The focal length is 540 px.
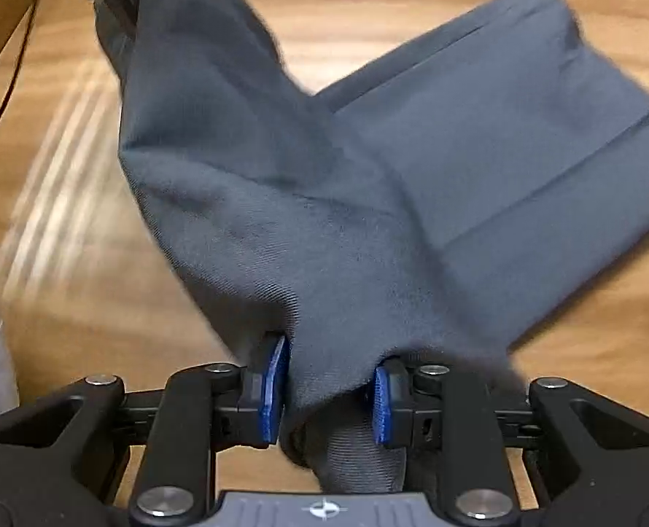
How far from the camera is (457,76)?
0.317 m

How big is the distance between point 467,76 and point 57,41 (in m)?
0.381

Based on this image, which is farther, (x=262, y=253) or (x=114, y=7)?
(x=114, y=7)

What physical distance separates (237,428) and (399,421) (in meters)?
0.030

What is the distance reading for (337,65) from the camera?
354 mm

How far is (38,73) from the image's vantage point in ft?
1.388

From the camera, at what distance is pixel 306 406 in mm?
121

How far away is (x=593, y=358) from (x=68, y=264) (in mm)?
323

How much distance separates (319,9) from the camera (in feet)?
1.255

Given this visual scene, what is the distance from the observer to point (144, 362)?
0.968 feet

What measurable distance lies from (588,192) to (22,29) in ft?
1.788

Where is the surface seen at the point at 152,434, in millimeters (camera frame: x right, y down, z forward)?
(-25, 26, 74)

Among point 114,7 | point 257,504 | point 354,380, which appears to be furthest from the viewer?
point 114,7

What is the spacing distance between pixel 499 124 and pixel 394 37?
0.112 metres

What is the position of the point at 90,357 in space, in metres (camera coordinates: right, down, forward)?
(-0.142, 0.060, 0.302)

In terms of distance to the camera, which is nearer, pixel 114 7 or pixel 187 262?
pixel 187 262

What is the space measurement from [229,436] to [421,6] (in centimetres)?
36.3

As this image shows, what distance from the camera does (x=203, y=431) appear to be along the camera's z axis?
7.6cm

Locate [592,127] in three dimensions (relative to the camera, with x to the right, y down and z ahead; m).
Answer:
(0.164, -0.079, 0.288)

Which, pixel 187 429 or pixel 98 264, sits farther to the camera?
pixel 98 264

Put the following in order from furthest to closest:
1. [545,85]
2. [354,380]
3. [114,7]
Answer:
[545,85] → [114,7] → [354,380]

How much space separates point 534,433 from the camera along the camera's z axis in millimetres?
86

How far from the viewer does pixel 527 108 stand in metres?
0.301
